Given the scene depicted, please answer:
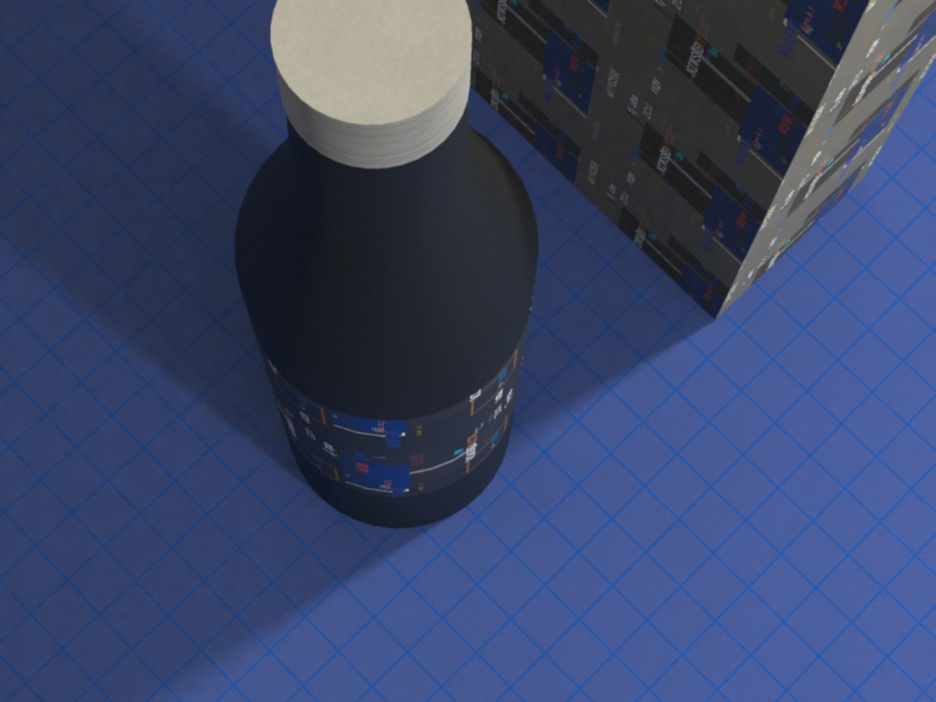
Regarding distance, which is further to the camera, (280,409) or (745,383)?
(745,383)

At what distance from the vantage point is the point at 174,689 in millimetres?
476

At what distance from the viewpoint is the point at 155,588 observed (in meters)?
0.484

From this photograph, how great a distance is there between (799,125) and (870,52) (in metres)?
0.023

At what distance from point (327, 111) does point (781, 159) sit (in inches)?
6.14

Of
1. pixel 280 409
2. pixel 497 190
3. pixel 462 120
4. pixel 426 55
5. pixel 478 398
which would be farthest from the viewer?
pixel 280 409

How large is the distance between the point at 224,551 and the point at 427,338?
0.530 ft

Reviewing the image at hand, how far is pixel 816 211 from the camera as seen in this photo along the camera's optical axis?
1.625 feet

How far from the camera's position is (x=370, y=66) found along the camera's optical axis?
0.275m

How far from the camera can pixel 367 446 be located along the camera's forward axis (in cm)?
40.3

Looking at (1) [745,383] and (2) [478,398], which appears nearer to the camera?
(2) [478,398]

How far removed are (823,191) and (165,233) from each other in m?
0.178

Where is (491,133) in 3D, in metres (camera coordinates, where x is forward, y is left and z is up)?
(0.522, -0.007, 0.061)

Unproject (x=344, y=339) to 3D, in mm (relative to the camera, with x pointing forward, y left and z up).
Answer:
(345, 23, 2)

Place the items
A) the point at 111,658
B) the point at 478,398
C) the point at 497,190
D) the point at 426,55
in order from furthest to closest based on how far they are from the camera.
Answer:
the point at 111,658, the point at 478,398, the point at 497,190, the point at 426,55

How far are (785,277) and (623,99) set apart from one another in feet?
0.301

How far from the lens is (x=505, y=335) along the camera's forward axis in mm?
361

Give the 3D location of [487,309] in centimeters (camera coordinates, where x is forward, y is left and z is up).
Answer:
(35.0, -0.4, 0.8)

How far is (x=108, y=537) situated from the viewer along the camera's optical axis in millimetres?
487

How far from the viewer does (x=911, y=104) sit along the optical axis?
0.526m

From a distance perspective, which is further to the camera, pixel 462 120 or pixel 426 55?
pixel 462 120

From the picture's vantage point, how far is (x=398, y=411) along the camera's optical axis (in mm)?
373

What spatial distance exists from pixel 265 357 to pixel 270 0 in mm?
178
